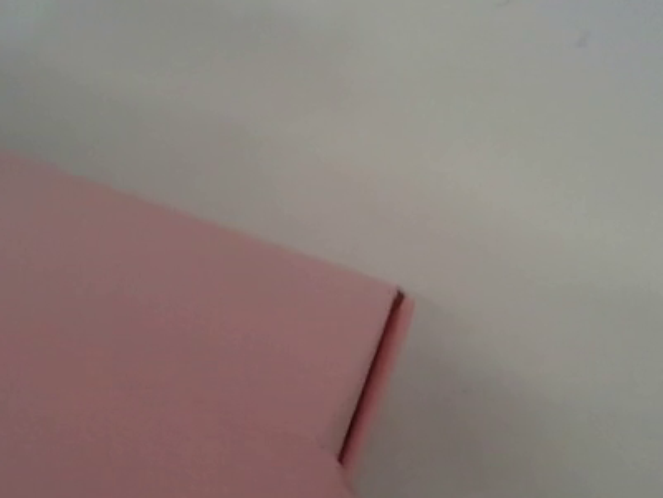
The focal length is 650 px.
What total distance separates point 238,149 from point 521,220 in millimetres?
106

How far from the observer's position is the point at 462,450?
18.1 cm

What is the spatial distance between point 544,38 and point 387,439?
0.205 m

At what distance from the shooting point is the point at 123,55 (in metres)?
0.266

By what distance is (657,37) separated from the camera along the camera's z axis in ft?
1.007

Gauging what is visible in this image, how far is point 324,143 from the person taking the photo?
0.247 metres

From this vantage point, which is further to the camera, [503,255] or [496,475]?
[503,255]

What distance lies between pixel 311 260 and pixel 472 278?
2.13 inches

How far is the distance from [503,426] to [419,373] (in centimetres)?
2.9

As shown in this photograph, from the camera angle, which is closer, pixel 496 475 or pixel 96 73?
pixel 496 475

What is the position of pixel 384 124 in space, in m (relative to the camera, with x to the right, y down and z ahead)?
(0.020, -0.048, 0.256)

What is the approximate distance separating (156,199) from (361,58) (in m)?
0.110

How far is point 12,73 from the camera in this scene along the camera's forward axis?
254 mm

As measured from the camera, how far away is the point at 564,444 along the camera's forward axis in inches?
7.30

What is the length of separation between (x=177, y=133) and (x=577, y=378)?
16.4cm

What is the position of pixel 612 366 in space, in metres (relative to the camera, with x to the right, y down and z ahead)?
(0.089, 0.037, 0.202)

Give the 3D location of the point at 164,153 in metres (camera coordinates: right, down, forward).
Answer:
(-0.060, -0.034, 0.237)

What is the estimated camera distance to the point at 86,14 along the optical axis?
27.9 centimetres

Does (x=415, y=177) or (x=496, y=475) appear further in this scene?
(x=415, y=177)

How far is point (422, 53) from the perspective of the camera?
28.3cm

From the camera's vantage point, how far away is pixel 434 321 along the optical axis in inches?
8.11
